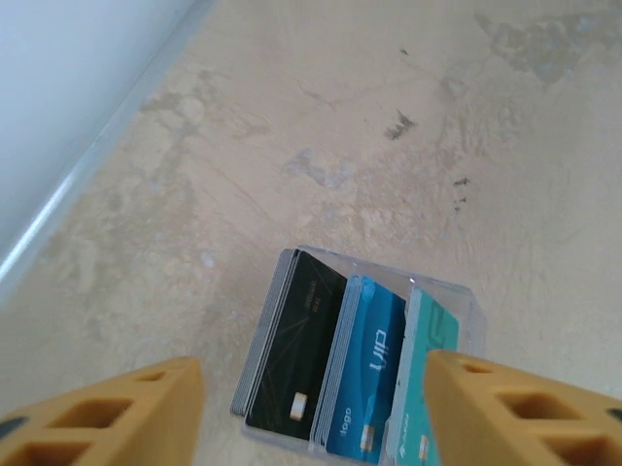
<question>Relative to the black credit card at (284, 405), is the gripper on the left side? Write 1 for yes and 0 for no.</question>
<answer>0</answer>
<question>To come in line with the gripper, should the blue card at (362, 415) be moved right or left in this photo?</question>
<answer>left</answer>
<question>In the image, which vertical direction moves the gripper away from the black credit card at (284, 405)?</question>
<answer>up</answer>
